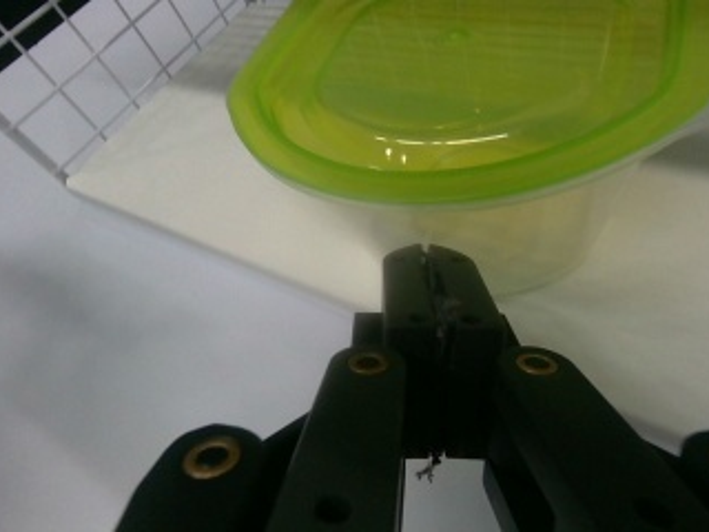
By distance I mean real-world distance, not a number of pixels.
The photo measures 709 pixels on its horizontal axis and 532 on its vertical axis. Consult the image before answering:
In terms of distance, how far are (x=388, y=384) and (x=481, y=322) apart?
0.78 inches

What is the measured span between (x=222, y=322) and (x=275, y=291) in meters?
0.02

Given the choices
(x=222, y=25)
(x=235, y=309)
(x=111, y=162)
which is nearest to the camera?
(x=235, y=309)

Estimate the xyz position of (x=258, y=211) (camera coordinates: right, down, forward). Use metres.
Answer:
(-0.036, -0.021, 0.185)

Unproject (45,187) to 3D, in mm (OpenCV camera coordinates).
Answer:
(-168, -43, 267)

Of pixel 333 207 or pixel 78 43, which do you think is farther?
pixel 78 43

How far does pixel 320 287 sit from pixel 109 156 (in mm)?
148

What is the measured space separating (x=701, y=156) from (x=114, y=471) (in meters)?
0.21

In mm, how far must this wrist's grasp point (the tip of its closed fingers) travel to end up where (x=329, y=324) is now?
58

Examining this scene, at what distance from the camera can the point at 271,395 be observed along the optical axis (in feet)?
0.51

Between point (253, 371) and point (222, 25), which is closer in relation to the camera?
point (253, 371)

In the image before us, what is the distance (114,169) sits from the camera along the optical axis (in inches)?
9.09

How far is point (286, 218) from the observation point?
0.585 ft

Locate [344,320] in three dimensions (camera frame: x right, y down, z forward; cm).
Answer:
(-0.3, 1.8, 16.3)

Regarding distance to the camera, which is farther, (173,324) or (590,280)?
(173,324)

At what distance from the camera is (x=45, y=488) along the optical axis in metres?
0.16

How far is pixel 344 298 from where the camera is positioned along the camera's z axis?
0.498 ft

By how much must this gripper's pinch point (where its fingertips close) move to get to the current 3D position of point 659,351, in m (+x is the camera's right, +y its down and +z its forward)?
(0.061, 0.012, 0.002)

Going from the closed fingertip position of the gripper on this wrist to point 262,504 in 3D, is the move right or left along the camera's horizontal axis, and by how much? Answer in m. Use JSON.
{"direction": "left", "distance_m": 0.025}

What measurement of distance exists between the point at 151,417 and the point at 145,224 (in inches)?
3.36

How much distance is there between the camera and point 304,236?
171 mm

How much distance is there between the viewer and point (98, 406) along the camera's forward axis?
173mm

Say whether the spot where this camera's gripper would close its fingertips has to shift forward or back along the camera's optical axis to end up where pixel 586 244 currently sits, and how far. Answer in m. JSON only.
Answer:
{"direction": "forward", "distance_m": 0.023}

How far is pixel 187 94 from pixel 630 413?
0.787 feet

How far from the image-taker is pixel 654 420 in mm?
107

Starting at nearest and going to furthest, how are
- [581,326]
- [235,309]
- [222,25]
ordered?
1. [581,326]
2. [235,309]
3. [222,25]

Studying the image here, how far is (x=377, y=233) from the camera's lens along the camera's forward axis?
0.16m
